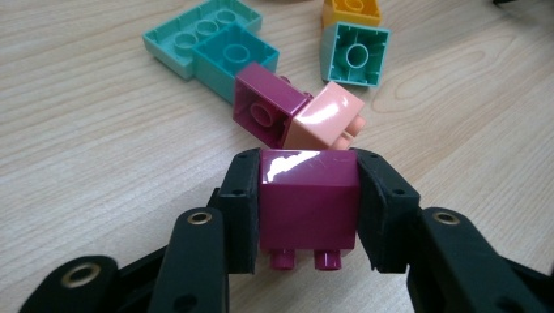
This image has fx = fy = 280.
pixel (x=469, y=243) z distance from camera (centimetres): 6
nearest pick (the magenta brick at pixel (x=307, y=196), pixel (x=439, y=196)): magenta brick at pixel (x=307, y=196)
the pink brick at pixel (x=323, y=120) depth value (centimetres): 12
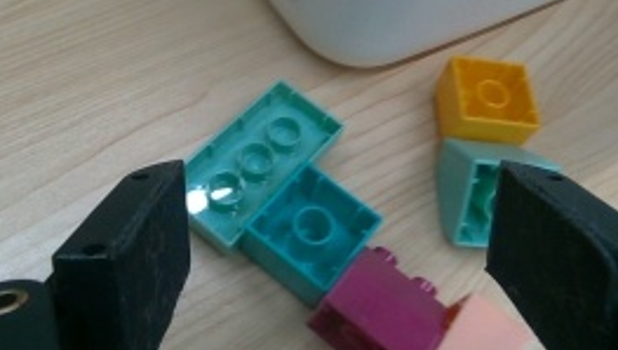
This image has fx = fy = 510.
the teal square brick at pixel (x=311, y=231) z distance from camera (centimetres): 17
nearest pick (the magenta brick at pixel (x=377, y=318), the orange brick at pixel (x=487, y=99)): magenta brick
pixel (x=487, y=191) depth value (centimetres): 18
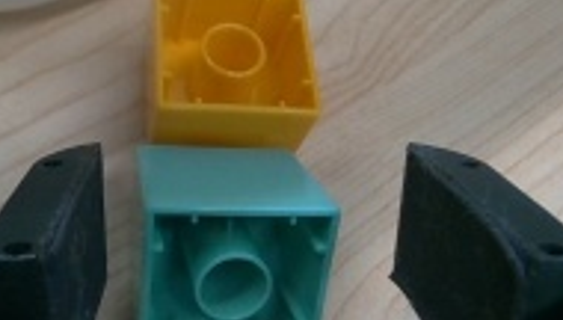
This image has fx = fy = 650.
the green brick at pixel (x=238, y=280) z distance from camera (centimetres): 11
nearest pick (the orange brick at pixel (x=235, y=81), pixel (x=93, y=155)): pixel (x=93, y=155)
pixel (x=484, y=120) depth value (centimetres): 17
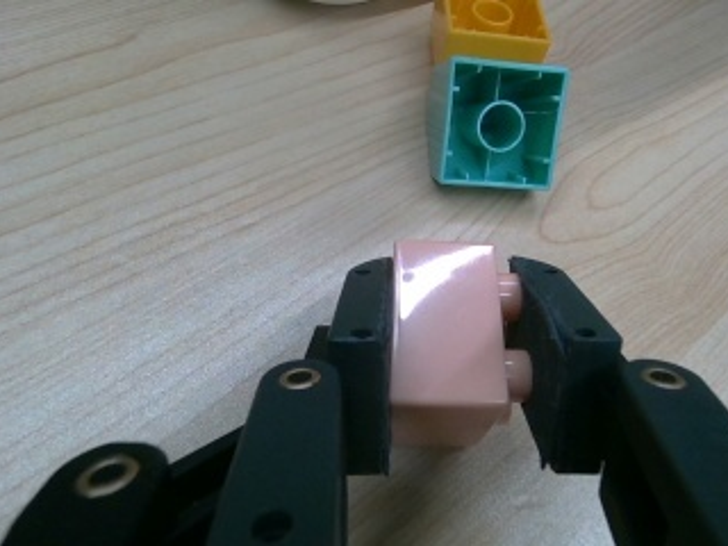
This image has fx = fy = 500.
the orange brick at pixel (x=492, y=28) z distance from camera (centimetres): 15
nearest pick (the pink brick at pixel (x=444, y=342), the teal brick at pixel (x=499, y=126)): pink brick
pixel (x=685, y=303) depth value (centimetres): 13
